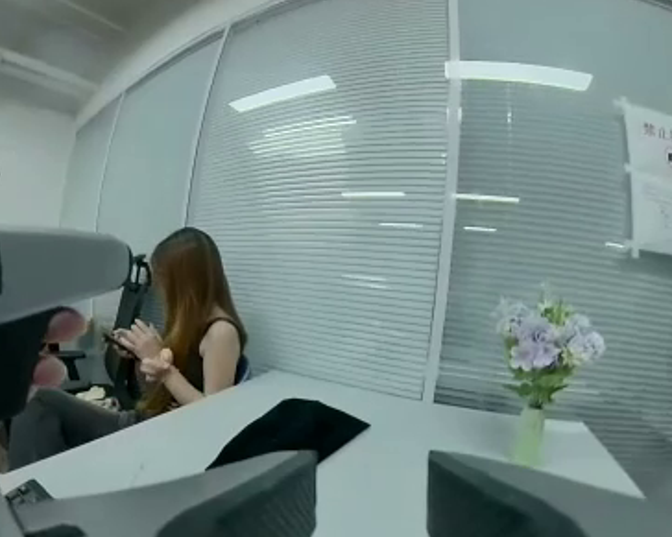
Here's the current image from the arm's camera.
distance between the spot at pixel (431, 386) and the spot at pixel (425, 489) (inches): 15.0
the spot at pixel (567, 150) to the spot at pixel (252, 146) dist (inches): 40.7
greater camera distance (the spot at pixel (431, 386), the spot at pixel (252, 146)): spot at pixel (252, 146)
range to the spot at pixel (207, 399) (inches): 24.9
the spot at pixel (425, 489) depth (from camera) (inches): 13.1
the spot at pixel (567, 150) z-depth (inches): 23.4
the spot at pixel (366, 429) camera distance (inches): 21.3
